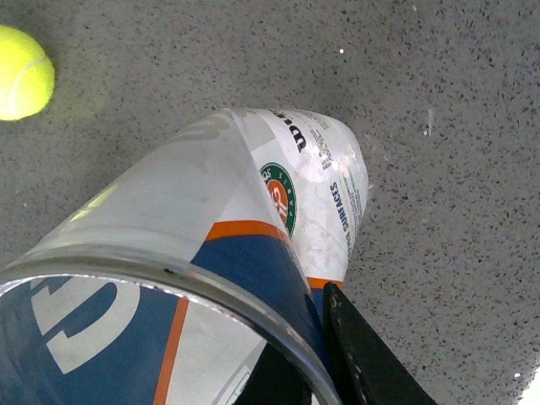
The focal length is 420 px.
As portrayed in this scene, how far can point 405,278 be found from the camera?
0.28 meters

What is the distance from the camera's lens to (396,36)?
0.26 metres

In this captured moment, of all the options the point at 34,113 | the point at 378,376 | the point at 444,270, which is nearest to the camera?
the point at 378,376

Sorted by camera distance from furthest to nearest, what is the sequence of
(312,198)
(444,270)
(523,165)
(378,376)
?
(444,270) > (523,165) > (312,198) > (378,376)

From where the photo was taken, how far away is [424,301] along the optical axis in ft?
0.91

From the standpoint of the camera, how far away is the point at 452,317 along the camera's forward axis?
0.900 ft

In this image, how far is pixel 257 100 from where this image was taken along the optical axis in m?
0.30

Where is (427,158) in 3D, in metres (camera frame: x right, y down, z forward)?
(0.099, -0.028, 0.264)

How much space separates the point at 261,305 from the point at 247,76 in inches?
9.82

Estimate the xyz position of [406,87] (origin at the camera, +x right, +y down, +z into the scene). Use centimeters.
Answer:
(8.5, -7.2, 26.2)

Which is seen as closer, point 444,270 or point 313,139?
point 313,139

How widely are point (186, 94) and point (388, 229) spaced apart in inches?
6.91

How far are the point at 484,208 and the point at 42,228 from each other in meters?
0.36

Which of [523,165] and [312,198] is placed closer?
[312,198]

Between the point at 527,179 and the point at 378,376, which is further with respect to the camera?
the point at 527,179

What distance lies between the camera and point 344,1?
267 millimetres

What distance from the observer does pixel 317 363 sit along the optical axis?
7.1cm

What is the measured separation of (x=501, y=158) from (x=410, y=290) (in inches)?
3.98

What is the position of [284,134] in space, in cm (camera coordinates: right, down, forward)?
(0.5, -2.6, 15.9)

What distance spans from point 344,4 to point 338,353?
248mm

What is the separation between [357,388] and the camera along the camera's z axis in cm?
6.6

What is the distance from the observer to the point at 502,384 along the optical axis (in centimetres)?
27.1

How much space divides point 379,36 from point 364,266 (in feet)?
0.49
